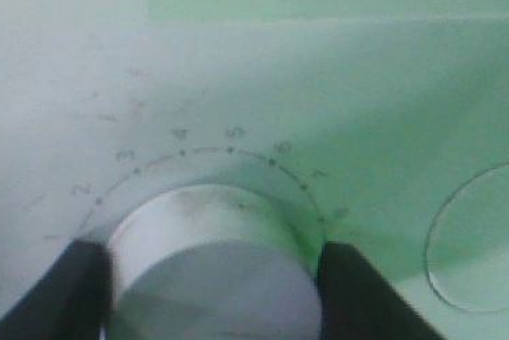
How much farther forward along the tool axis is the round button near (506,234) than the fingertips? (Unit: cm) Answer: It's 1.2 cm.
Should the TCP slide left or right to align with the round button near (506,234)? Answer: Right, that's it.
